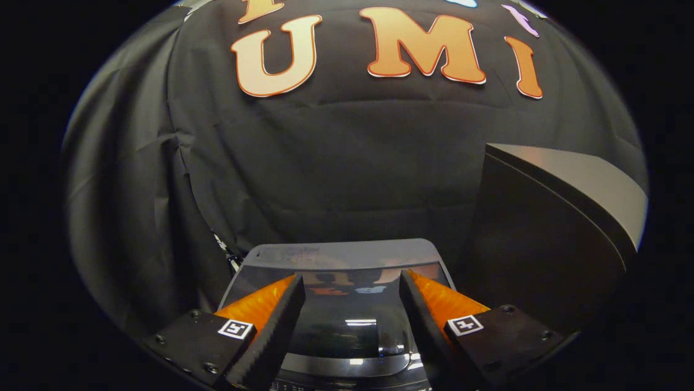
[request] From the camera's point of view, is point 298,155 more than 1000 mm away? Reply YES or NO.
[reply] NO
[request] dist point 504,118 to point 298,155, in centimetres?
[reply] The real-world distance between point 504,118 and point 298,155 is approximately 69.1 cm.
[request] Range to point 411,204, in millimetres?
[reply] Along the camera's viewing axis, point 411,204 is 634 mm out.
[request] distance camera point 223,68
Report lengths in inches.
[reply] Point 223,68 is at a depth of 17.9 in.
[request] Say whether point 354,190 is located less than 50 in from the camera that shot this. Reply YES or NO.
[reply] YES
